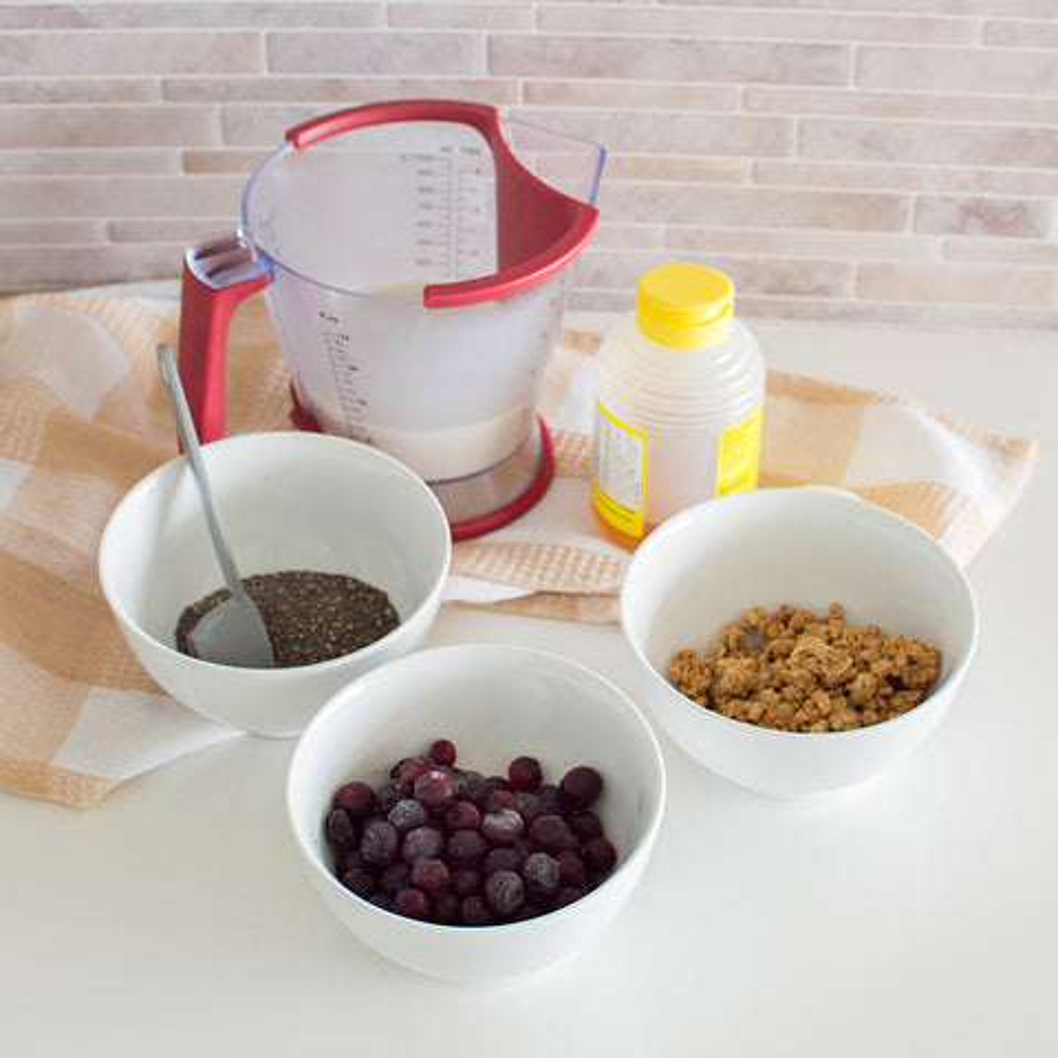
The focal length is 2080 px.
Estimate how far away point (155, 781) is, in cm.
81.6
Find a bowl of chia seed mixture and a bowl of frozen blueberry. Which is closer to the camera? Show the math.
Bowl of chia seed mixture: at (294, 565), depth ~ 89.5 cm
Bowl of frozen blueberry: at (477, 807), depth ~ 75.7 cm
Comparison: 75.7 < 89.5
Closer to the camera: bowl of frozen blueberry
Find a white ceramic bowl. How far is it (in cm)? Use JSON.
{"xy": [486, 741], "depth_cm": 80.6}
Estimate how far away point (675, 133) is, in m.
0.99
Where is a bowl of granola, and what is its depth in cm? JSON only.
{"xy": [796, 635], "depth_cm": 83.7}
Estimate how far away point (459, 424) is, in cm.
88.3
